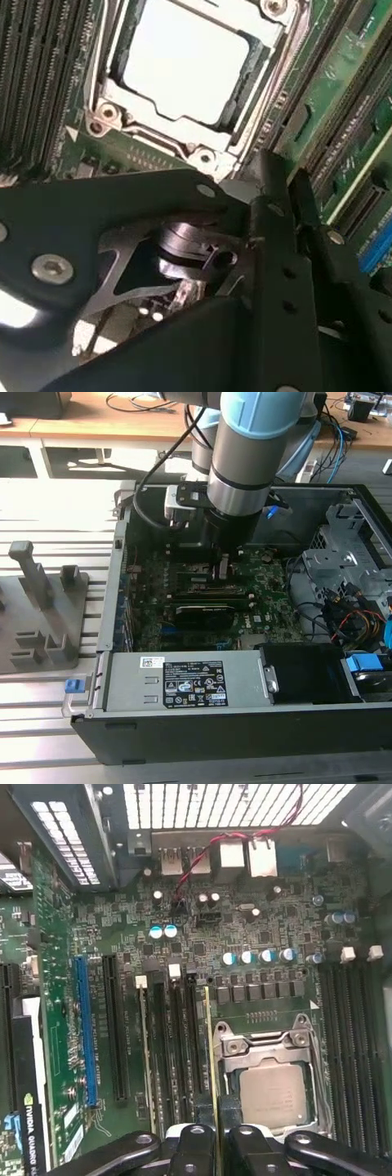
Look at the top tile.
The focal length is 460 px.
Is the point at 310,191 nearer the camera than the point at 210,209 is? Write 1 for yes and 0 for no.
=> 0
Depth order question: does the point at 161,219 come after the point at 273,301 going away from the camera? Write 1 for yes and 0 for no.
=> 1
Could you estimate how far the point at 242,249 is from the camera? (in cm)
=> 11.2 centimeters
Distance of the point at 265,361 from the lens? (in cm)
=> 6.9 centimeters
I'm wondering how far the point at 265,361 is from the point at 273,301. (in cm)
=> 1.6 centimeters
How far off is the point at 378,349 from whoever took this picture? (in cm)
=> 8.1 centimeters
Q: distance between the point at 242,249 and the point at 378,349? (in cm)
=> 4.1 centimeters
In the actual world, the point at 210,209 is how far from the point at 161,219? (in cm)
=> 1.9 centimeters
